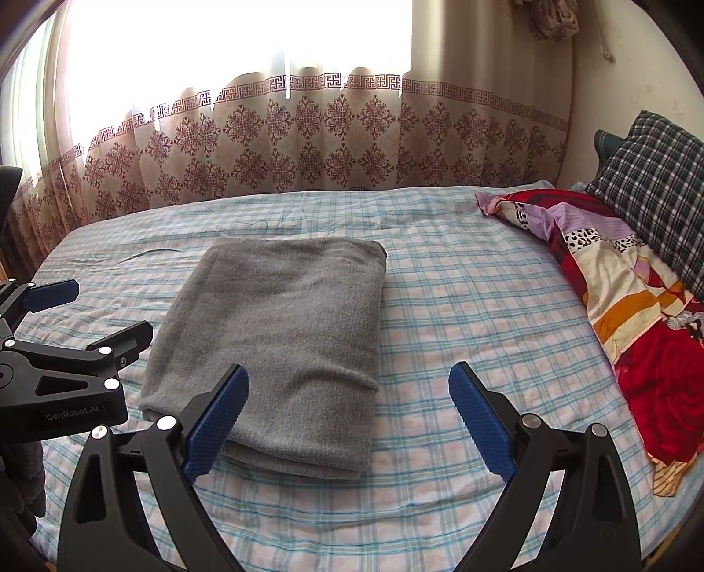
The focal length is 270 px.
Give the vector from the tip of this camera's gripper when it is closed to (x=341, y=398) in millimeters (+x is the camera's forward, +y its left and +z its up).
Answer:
(71, 7, -47)

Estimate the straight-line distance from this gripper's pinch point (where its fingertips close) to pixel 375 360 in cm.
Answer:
11.1

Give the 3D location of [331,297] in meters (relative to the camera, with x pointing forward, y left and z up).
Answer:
(0.266, 0.017, -0.006)

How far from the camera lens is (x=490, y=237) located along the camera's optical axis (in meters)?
0.45

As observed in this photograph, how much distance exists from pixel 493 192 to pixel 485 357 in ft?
1.47

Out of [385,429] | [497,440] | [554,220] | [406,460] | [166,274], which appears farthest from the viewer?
[166,274]

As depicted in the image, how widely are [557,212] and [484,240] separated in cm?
15.0

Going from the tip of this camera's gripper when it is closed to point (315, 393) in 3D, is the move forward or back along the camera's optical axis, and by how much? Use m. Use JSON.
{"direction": "forward", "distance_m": 0.072}

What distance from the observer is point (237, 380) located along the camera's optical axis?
0.334 ft

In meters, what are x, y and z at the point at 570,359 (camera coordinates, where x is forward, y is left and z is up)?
(0.239, -0.268, -0.082)

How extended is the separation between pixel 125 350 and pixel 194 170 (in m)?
0.92

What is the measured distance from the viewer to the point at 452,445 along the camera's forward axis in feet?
0.66

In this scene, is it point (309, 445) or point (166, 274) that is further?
point (166, 274)

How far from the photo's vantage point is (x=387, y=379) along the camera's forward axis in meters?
0.26

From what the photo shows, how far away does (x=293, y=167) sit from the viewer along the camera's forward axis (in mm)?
754

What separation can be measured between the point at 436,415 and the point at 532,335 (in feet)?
0.54

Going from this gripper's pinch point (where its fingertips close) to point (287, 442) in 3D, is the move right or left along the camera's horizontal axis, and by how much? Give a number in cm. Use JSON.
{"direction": "left", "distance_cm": 4.6}

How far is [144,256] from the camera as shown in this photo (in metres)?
0.46

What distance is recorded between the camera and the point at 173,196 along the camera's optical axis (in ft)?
2.45

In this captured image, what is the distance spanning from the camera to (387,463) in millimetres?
194

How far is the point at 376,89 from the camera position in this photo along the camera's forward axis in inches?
25.40

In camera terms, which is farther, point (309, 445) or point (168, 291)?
point (168, 291)

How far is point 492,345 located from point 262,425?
25.2 centimetres

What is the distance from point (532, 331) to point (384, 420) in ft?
0.70

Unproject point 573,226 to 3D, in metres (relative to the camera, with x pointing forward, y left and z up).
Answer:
(0.318, -0.365, 0.104)

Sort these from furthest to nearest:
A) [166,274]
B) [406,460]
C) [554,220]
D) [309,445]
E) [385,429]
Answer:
[166,274] → [554,220] → [385,429] → [406,460] → [309,445]

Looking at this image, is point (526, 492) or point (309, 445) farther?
point (309, 445)
